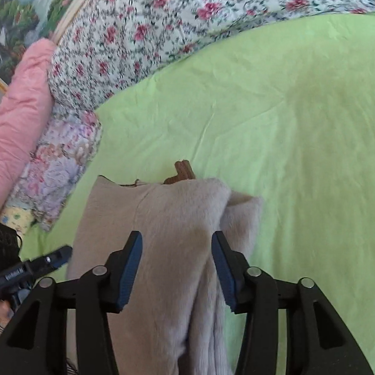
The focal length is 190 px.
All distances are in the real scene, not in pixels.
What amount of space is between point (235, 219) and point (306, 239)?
72 millimetres

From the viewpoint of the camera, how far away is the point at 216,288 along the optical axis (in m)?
0.12

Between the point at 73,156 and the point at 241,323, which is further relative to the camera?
the point at 73,156

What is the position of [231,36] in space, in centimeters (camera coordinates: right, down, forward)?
(9.9, -32.0, 29.6)

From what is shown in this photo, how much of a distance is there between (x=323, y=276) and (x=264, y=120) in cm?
21.9

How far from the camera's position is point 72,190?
555 millimetres

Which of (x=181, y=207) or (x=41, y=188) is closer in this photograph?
(x=181, y=207)

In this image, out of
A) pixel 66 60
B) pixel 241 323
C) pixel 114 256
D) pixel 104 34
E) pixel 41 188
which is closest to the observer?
pixel 114 256

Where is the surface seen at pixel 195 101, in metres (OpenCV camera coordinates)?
(0.017, -0.176, 0.361)

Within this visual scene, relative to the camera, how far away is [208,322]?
0.11 meters

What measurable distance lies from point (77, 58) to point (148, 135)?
0.36m

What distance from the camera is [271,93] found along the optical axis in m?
0.26

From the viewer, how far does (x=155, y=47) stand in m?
0.36

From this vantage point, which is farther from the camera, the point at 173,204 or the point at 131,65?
the point at 131,65

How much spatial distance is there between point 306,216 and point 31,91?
860 millimetres

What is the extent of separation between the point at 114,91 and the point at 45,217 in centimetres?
48.6

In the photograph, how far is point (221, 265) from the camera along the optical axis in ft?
0.30

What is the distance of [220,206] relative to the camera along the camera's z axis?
0.16 metres

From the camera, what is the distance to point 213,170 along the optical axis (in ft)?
0.80

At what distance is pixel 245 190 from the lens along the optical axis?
0.688ft

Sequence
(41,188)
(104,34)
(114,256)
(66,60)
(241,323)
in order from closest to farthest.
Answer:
(114,256), (241,323), (104,34), (66,60), (41,188)

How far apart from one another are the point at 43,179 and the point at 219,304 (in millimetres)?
648

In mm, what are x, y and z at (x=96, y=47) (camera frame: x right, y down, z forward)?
(-241, -386, 365)
